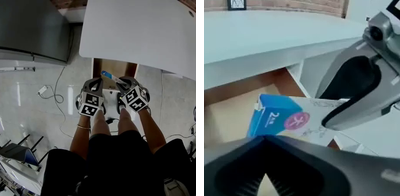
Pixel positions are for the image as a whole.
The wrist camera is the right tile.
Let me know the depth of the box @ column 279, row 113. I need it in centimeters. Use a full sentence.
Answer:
Along the camera's viewing axis, the box @ column 279, row 113 is 13.0 centimeters out.
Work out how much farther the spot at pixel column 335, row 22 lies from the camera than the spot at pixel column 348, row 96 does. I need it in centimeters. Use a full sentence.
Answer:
The distance from the camera to the spot at pixel column 335, row 22 minus the distance to the spot at pixel column 348, row 96 comes out to 38.8 centimeters.
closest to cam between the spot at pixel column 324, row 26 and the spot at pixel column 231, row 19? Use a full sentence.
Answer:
Looking at the spot at pixel column 324, row 26 and the spot at pixel column 231, row 19, the camera sits closer to the spot at pixel column 231, row 19.
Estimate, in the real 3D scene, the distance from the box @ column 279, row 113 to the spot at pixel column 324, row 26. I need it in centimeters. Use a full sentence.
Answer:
The distance separating the box @ column 279, row 113 and the spot at pixel column 324, row 26 is roughly 40.3 centimeters.
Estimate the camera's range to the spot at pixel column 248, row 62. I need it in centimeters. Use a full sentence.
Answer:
Seen from the camera, the spot at pixel column 248, row 62 lies at a depth of 22.5 centimeters.
